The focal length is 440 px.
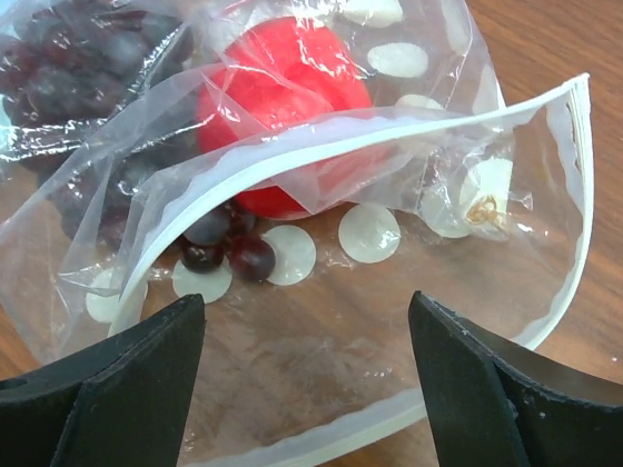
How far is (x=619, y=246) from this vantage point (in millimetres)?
197

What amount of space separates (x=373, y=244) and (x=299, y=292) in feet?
0.136

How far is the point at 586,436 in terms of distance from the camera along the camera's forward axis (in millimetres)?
54

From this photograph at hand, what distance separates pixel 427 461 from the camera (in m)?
0.178

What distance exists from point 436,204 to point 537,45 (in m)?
0.116

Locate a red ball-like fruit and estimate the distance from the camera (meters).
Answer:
(284, 85), 0.159 meters

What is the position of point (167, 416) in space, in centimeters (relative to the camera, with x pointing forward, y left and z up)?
(11.0, 3.7, -4.7)

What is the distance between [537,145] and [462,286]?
0.264ft

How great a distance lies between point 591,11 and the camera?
0.763 feet

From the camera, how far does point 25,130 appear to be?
179 mm

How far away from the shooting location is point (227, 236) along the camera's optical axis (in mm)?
199

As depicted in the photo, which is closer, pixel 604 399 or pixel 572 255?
pixel 604 399

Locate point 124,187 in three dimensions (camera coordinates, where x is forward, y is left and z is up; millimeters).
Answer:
(171, 73, 18)

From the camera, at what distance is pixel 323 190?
0.158 metres

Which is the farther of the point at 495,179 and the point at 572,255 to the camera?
the point at 572,255

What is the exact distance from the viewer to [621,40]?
226 mm

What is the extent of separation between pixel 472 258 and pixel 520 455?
13.8cm
